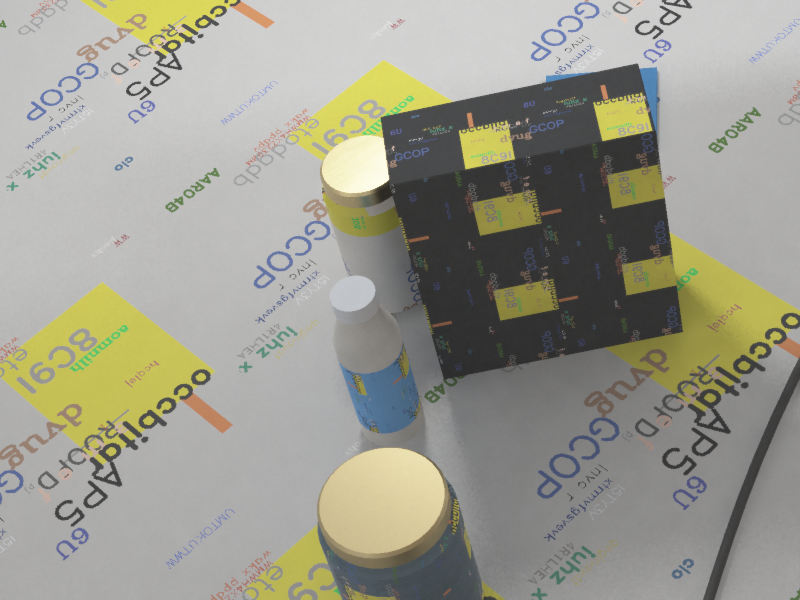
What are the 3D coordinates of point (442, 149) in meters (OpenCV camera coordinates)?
(0.027, -0.095, 1.293)

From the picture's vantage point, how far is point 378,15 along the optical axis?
169.0cm

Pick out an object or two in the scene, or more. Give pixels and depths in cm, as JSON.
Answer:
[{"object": "box", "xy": [535, 220], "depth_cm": 131.7}]

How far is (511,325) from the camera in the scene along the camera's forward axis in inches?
54.80

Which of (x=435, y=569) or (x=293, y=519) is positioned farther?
(x=293, y=519)

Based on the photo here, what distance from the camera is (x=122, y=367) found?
4.898 feet

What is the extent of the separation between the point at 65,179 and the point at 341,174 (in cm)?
32.9

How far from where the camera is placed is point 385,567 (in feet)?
3.963

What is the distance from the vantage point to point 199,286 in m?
1.530

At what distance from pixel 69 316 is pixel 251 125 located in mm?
221

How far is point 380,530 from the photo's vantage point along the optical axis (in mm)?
1210

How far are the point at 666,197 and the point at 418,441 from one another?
0.885ft

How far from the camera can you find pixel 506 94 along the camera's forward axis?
1.314m

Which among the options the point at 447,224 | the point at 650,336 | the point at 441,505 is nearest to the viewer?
the point at 441,505

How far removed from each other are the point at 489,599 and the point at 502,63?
0.495m

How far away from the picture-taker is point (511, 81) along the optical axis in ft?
5.280

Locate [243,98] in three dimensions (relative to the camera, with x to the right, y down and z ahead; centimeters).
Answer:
(-12.6, -16.3, 165.6)

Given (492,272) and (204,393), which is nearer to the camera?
(492,272)
